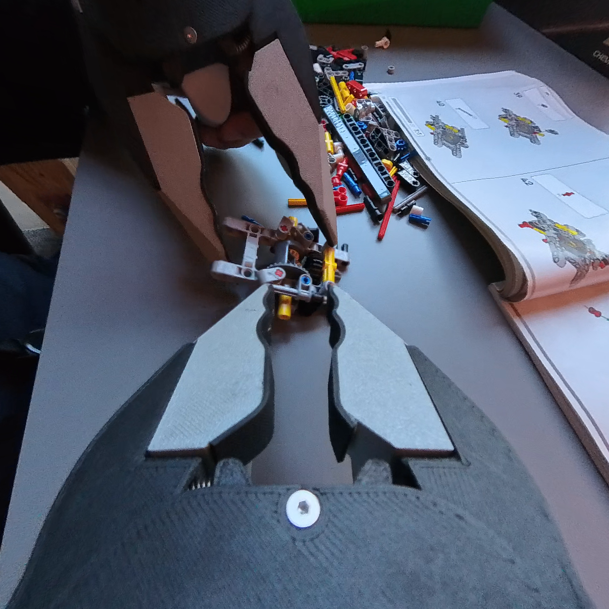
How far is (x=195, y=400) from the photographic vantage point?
73 millimetres

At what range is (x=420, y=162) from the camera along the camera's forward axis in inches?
9.63

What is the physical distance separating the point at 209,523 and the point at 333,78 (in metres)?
0.356

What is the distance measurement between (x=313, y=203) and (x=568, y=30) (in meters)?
0.464

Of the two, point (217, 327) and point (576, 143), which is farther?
point (576, 143)

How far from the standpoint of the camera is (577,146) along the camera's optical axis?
10.23 inches

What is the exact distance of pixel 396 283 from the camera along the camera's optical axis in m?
0.196

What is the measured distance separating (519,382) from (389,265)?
0.350 ft

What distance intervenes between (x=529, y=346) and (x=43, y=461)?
0.276m

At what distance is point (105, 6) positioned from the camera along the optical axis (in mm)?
122

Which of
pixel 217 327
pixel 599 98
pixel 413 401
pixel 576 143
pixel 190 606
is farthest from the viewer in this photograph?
pixel 599 98

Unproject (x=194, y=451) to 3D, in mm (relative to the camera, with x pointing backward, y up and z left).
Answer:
(-61, -33, 25)

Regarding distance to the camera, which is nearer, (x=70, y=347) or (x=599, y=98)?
(x=70, y=347)

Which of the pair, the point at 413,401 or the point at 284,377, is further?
the point at 284,377

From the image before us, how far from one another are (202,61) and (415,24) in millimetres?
373

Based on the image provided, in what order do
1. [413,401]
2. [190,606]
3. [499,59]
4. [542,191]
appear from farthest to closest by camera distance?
[499,59] → [542,191] → [413,401] → [190,606]

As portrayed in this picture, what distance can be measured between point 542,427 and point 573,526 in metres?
0.045

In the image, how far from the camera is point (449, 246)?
0.214 metres

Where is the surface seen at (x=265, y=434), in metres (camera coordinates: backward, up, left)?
(-0.072, -0.034, 0.010)

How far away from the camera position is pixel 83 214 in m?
0.207

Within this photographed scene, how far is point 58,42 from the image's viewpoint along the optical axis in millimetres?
207

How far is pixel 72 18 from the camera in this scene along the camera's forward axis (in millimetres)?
196

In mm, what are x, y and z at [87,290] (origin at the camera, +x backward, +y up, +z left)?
(-179, 9, 139)
